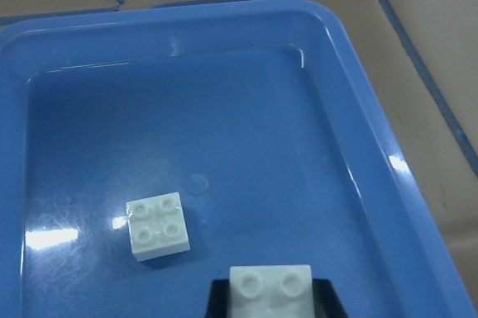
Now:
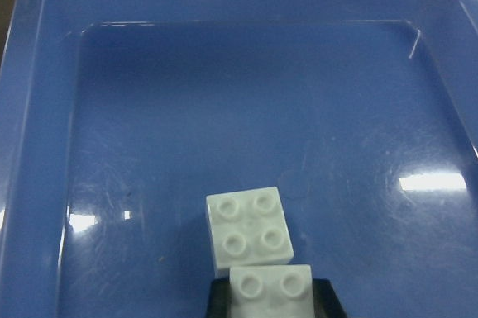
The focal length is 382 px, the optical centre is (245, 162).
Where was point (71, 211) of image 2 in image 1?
[28, 220]
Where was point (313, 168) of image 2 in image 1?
[213, 170]
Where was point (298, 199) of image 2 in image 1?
[200, 195]
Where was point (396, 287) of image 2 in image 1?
[271, 252]
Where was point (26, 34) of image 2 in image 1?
out of view
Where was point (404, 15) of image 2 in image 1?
[290, 40]
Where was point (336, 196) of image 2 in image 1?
[229, 190]
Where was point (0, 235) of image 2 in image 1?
out of view
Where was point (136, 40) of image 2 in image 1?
[73, 82]
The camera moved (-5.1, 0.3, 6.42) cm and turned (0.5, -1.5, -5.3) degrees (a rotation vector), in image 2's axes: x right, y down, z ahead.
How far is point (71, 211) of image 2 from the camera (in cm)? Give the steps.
Same point in image 1: (28, 220)
Lens distortion: small
Corrected for the turn = (28, 220) rotated by (-0.5, 1.5, 5.3) degrees = (36, 203)
Disparity in x = 36 − 71 = -35 px
Pixels from centre = 36 − 245 = -209 px
Depth = (focal length × move right − pixels from centre × move ahead) / disparity = (382 × (-5.1) − (-209) × 6.42) / (-35) = (-1948.2 − (-1341.78)) / (-35) = -606.42 / (-35) = 17.3 cm
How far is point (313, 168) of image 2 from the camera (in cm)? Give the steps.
Same point in image 1: (213, 170)
Lens distortion: small
Corrected for the turn = (213, 170) rotated by (-0.5, 1.5, 5.3) degrees = (222, 171)
Disparity in x = 222 − 313 = -91 px
Pixels from centre = 222 − 245 = -23 px
Depth = (focal length × move right − pixels from centre × move ahead) / disparity = (382 × (-5.1) − (-23) × 6.42) / (-91) = (-1948.2 − (-147.66)) / (-91) = -1800.54 / (-91) = 19.8 cm
